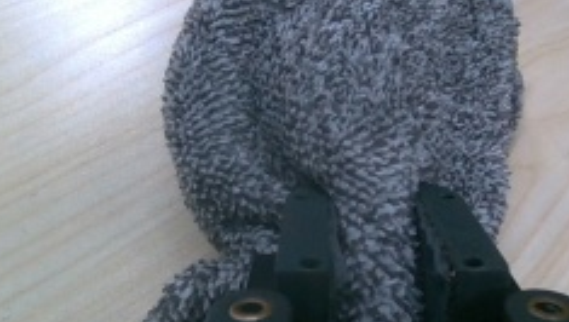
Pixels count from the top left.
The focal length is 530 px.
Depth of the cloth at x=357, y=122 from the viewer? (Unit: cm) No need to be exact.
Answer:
About 10 centimeters
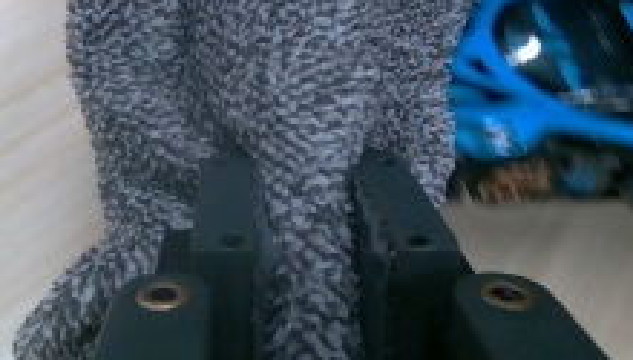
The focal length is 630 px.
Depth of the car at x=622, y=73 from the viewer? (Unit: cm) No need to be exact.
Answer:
About 16 centimeters
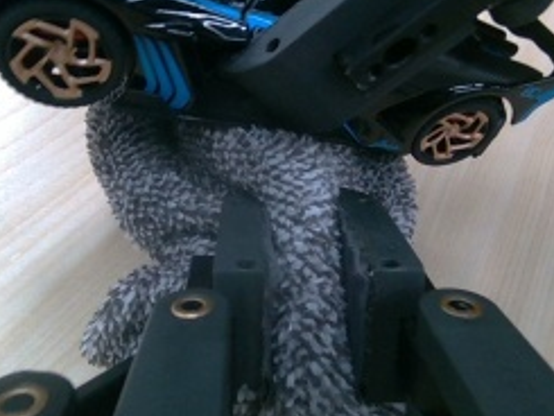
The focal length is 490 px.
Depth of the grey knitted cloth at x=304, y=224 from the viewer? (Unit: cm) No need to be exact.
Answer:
About 9 centimeters
